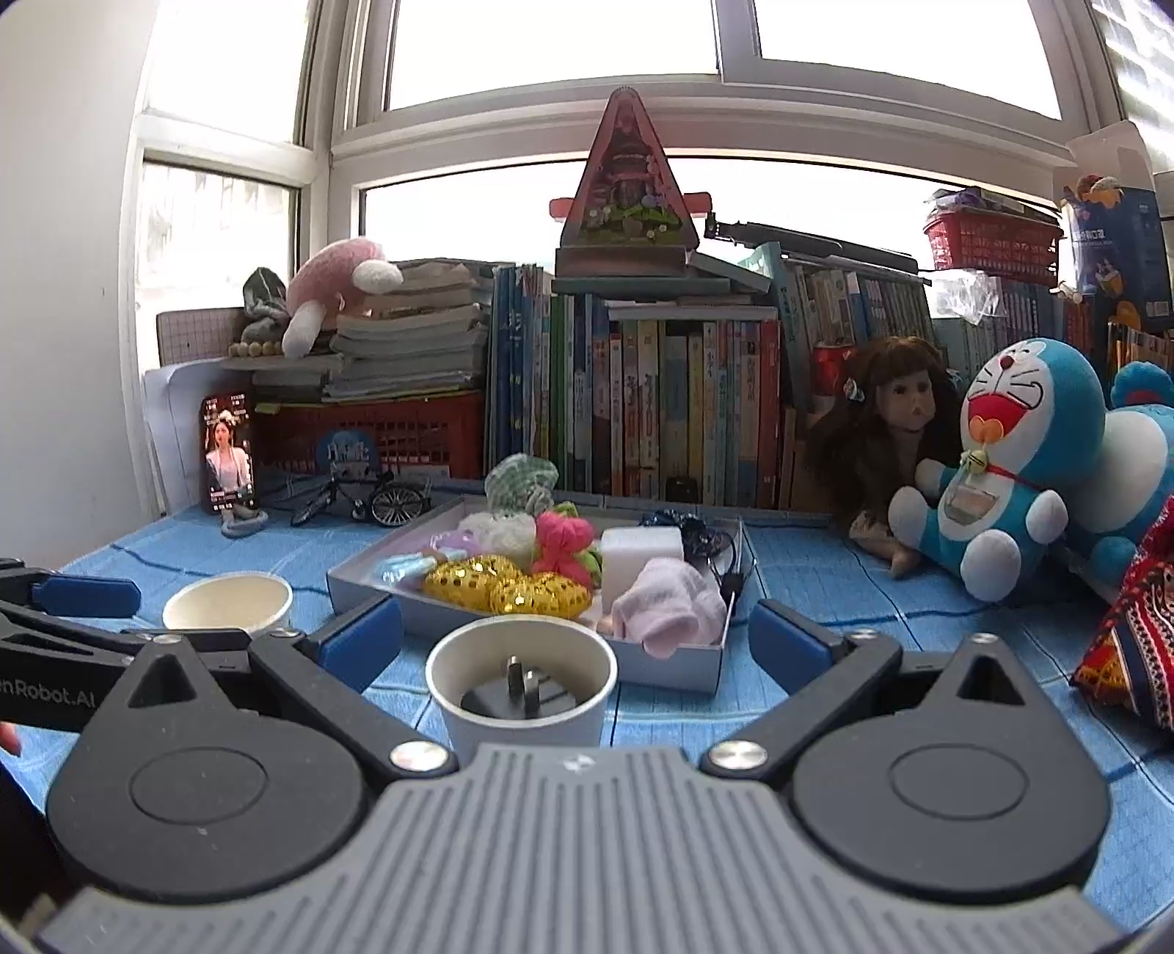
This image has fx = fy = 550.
object width the pink cloth at (674, 607) - 66 mm.
farther from lens, the blue cat plush at (1033, 409) or the doll - The doll.
